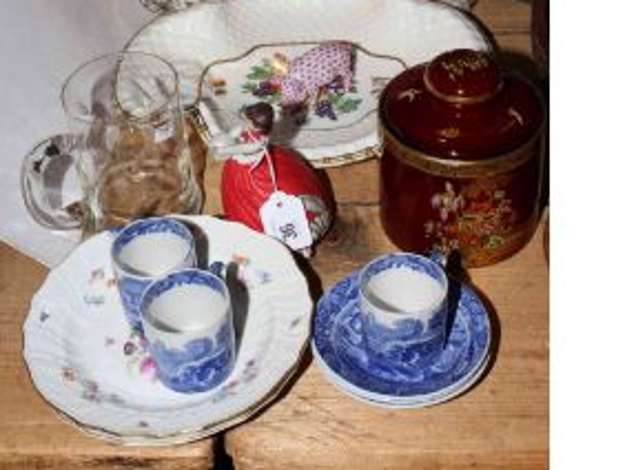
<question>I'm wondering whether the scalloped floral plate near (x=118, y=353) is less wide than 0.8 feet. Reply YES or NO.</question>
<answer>YES</answer>
